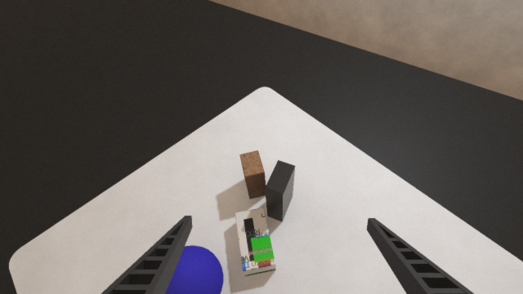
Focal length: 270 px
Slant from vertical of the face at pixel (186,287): 67°
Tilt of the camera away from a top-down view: 36°
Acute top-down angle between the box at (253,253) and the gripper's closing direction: 79°
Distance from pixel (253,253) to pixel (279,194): 3 inches
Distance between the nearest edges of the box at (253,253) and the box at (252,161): 1 inch
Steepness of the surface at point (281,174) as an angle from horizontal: 0°
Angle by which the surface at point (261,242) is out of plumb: 90°
